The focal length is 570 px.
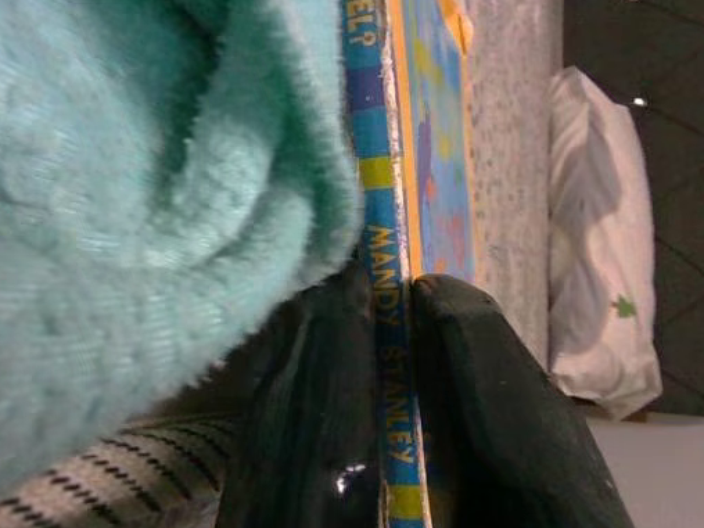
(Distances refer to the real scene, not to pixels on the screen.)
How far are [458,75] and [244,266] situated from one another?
0.205 metres

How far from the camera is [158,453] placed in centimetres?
7.0

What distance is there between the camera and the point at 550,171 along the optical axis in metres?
0.957

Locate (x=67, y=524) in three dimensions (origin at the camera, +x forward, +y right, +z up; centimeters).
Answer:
(6.8, -3.4, -3.1)

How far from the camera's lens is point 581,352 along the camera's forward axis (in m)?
0.958

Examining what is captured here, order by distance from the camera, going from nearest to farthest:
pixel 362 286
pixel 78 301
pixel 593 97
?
pixel 78 301
pixel 362 286
pixel 593 97

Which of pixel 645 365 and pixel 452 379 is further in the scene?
pixel 645 365

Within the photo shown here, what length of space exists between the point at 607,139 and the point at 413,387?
964mm

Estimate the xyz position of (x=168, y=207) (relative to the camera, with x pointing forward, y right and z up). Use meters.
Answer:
(0.060, -0.020, 0.006)

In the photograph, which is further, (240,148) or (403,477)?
(403,477)

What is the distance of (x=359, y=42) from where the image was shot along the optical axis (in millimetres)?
93

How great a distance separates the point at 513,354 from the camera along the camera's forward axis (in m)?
0.069

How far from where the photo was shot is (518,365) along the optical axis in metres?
0.067

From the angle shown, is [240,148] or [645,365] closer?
[240,148]

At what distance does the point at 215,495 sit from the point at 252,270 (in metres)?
0.034

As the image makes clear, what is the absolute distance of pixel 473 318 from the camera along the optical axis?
0.075 m

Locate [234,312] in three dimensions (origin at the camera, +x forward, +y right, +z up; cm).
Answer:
(6.4, -1.3, -0.6)

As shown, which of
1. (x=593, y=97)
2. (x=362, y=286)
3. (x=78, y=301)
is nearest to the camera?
(x=78, y=301)

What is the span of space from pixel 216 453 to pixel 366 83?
0.201 feet

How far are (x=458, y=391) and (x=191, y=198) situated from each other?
0.037m

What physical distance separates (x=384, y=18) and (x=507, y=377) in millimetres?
63

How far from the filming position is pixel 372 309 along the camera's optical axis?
0.079 meters

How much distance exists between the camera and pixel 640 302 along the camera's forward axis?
0.993 meters
